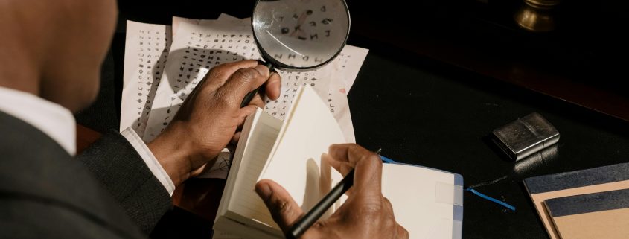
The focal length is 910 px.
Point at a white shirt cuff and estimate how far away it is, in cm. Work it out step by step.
Pixel: (149, 158)
Opposite edges: (126, 129), (173, 191)
Span in pixels = √((173 − 126)² + (191 − 129)²) = 78 px
Actual span ≈ 6.8 cm
Depth = focal length × actual span / span in pixels = 910 × 6.8 / 78 = 79.3 cm
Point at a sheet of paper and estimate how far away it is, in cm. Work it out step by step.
Pixel: (212, 53)
Opposite edges: (166, 70), (333, 65)
Span in pixels = √((333 − 166)² + (70 − 65)²) = 167 px
Actual span ≈ 16.4 cm
Depth = focal length × actual span / span in pixels = 910 × 16.4 / 167 = 89.4 cm
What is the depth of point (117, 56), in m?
0.91
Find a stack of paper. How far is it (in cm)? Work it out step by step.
Pixel: (200, 52)
Opposite edges: (124, 68), (354, 79)
Span in pixels = √((354 − 124)² + (79 − 68)²) = 230 px
Actual span ≈ 22.5 cm
Depth = focal length × actual span / span in pixels = 910 × 22.5 / 230 = 89.0 cm
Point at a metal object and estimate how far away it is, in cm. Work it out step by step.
Pixel: (525, 136)
Opposite edges: (496, 143), (556, 129)
Span in pixels = √((556 − 496)² + (143 − 129)²) = 62 px
Actual span ≈ 5.6 cm
Depth = focal length × actual span / span in pixels = 910 × 5.6 / 62 = 82.2 cm
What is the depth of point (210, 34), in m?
0.92
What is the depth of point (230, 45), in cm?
91.4
